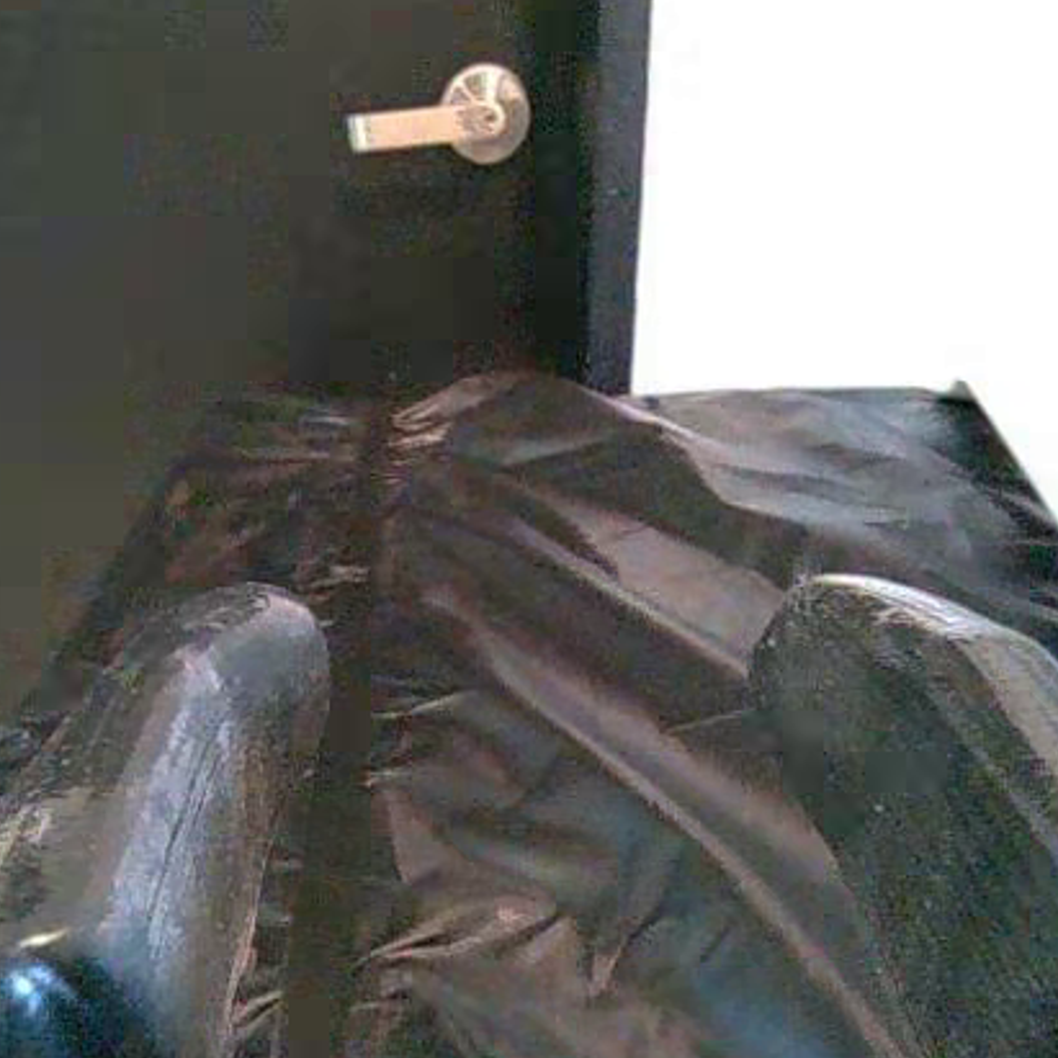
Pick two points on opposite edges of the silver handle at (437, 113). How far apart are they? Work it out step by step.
Physical span ≈ 13.0 cm
Edge pixels: (351, 113), (529, 113)
Span in pixels = 529 - 351 = 178 px
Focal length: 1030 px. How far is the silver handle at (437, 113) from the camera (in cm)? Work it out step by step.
Depth = focal length · physical span / span in pixels = 1030 · 13.0 / 178 = 75.2 cm
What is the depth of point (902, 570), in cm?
41.7
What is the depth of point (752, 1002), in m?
0.228
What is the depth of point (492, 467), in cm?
52.0
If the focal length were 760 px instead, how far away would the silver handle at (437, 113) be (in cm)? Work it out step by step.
Depth = focal length · physical span / span in pixels = 760 · 13.0 / 178 = 55.5 cm
